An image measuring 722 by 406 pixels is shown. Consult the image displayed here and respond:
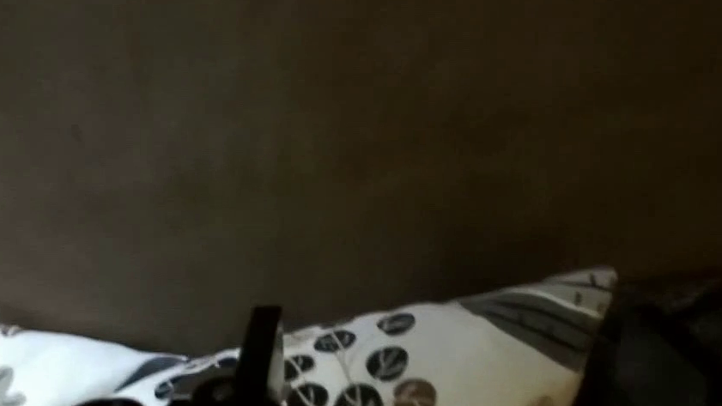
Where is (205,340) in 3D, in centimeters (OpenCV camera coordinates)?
(-9.5, 8.4, 37.8)

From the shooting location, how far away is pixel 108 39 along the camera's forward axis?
278 millimetres

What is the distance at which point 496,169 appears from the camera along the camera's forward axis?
1.085ft

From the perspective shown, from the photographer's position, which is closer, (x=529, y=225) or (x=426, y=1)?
(x=426, y=1)

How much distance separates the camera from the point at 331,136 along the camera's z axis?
310mm

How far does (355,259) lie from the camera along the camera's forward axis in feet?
1.161

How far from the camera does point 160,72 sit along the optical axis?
28.6 centimetres

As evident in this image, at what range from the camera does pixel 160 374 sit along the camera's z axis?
0.342 meters

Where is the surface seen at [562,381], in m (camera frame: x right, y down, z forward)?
(0.101, 0.090, 0.316)

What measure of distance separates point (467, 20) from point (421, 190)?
0.291 ft

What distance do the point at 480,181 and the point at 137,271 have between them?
19.3 cm

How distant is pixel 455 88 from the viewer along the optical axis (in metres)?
0.303

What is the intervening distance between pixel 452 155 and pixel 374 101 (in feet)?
0.166

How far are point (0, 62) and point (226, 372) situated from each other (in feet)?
0.599

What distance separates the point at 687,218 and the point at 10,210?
1.196ft

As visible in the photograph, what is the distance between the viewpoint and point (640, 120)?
32.4cm

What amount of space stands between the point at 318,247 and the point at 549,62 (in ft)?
0.490

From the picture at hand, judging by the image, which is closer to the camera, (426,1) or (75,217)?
(426,1)

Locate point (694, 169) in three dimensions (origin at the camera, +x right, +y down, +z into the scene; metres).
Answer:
(0.176, -0.017, 0.343)

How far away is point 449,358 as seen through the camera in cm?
31.0

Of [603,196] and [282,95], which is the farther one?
[603,196]
